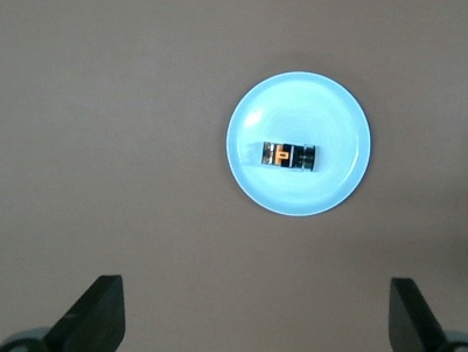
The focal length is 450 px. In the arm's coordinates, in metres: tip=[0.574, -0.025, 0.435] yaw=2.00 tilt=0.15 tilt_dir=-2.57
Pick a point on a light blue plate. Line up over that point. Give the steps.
Light blue plate: pixel (295, 108)
Where the gripper would land: (285, 197)
Offset right in the image ~ 0.015 m
Offset up in the image ~ 0.117 m
Image right, in the arm's axes = (cos(yaw), sin(yaw)) = (cos(2.00), sin(2.00)) = (-0.416, 0.909)
Image up, in the arm's axes = (-sin(yaw), cos(yaw)) = (-0.909, -0.416)
Move = offset right * image right + offset up * image up = 0.015 * (-0.416, 0.909) + 0.117 * (-0.909, -0.416) = (-0.113, -0.035) m
New position = tip + move = (0.574, -0.025) + (-0.113, -0.035) = (0.461, -0.060) m
Distance to move = sqrt((-0.113)**2 + (-0.035)**2) = 0.118 m
Lined up before moving (within 0.02 m)? 0.118 >= 0.02, so no
